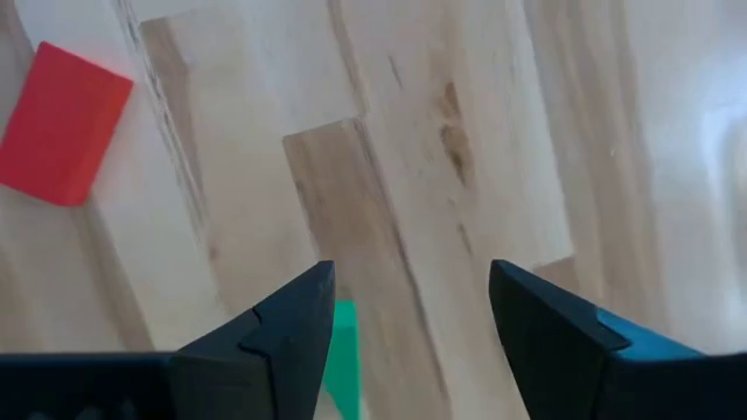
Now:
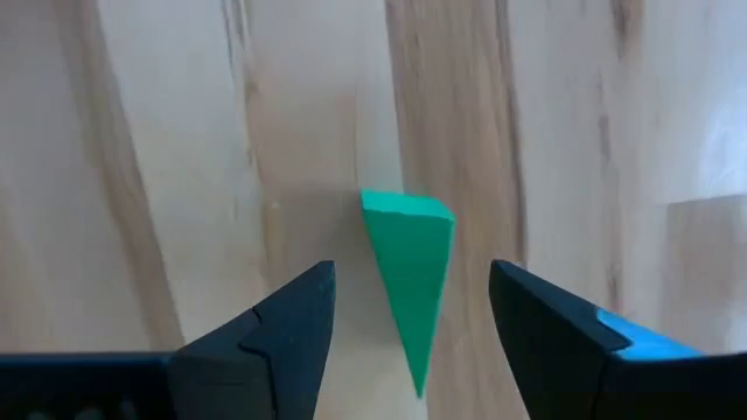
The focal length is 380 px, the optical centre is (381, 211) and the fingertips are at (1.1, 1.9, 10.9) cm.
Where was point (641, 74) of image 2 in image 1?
[480, 191]
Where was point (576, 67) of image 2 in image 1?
[433, 195]
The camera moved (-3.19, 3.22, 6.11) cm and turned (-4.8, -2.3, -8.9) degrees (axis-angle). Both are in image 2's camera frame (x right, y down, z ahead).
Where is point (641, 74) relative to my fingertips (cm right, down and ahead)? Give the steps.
Match in image 1: (480, 191)
Lens distortion: small
Without the rotation = (480, 191) rotated by (4.8, 2.3, 8.9) degrees = (502, 176)
Shift in x = 502 − 641 = -139 px
Pixels from centre = 502 − 381 = 121 px
Depth = (focal length × move right − pixels from centre × move ahead) ÷ shift = (380 × (-3.19) − 121 × 6.11) ÷ (-139) = (-1212.2 − 739.31) ÷ (-139) = -1951.51 ÷ (-139) = 14.0 cm
Right of the camera = (x − centre x) × depth ÷ focal length = (641 − 381) × 14.0 ÷ 380 = 9.6 cm
Down from the camera = (y − centre y) × depth ÷ focal length = (74 − 211) × 14.0 ÷ 380 = -5.0 cm
Offset = (right, down, depth) − fingertips = (9.6, -5.0, 14.0) − (1.1, 1.9, 10.9) = (8.5, -6.9, 3.1) cm
Between the fingers? no
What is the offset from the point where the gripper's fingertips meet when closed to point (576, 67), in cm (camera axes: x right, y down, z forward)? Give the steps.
Match in image 1: (433, 195)
Lens distortion: small
Without the rotation = (433, 195) rotated by (4.8, 2.3, 8.9) degrees = (453, 172)
Shift in x = 453 − 576 = -123 px
Pixels from centre = 453 − 381 = 72 px
Depth = (focal length × move right − pixels from centre × move ahead) ÷ shift = (380 × (-3.19) − 72 × 6.11) ÷ (-123) = (-1212.2 − 439.92) ÷ (-123) = -1652.12 ÷ (-123) = 13.4 cm
Right of the camera = (x − centre x) × depth ÷ focal length = (576 − 381) × 13.4 ÷ 380 = 6.9 cm
Down from the camera = (y − centre y) × depth ÷ focal length = (67 − 211) × 13.4 ÷ 380 = -5.1 cm
Offset = (right, down, depth) − fingertips = (6.9, -5.1, 13.4) − (1.1, 1.9, 10.9) = (5.8, -7.0, 2.5) cm
Between the fingers? no
